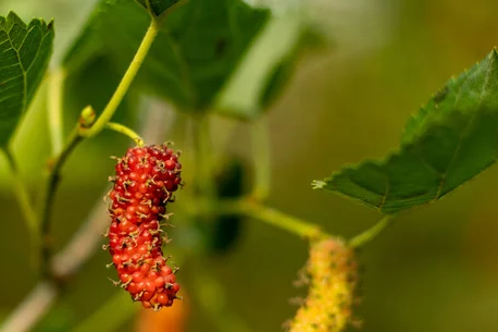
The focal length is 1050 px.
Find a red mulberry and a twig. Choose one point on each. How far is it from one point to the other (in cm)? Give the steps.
Red mulberry: at (144, 223), depth ~ 15.8 cm
Twig: at (34, 309), depth ~ 22.2 cm
Gap in the image plane ~ 3.1 cm
Depth gap = 22.2 - 15.8 = 6.4 cm
Distance = sqrt(gap in the image plane**2 + depth gap**2) = sqrt(3.1**2 + 6.4**2) = 7.1 cm
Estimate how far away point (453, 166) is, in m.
0.151
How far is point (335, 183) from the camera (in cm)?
15.7
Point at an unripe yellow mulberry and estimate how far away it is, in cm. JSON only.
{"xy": [324, 299], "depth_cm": 17.3}
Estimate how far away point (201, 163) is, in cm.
24.3
